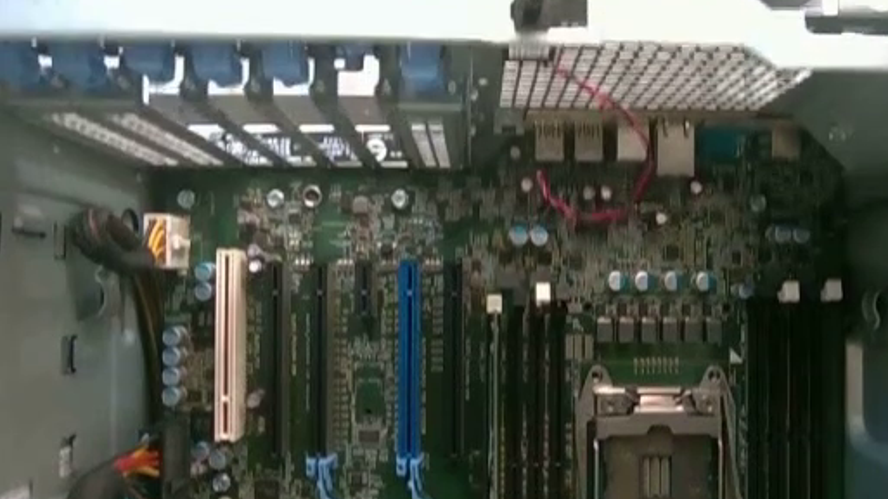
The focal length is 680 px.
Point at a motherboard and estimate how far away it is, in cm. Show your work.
Pixel: (438, 382)
Opposite edges: (176, 419), (750, 362)
Span in the image = √((750 − 176)² + (419 − 362)²) = 577 px
True span ≈ 27.5 cm
Distance from the camera = focal length × true span ÷ span in the image = 680 × 27.5 ÷ 577 = 32.4 cm
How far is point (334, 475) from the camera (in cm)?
32.3
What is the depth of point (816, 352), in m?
0.33
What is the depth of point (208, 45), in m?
0.20
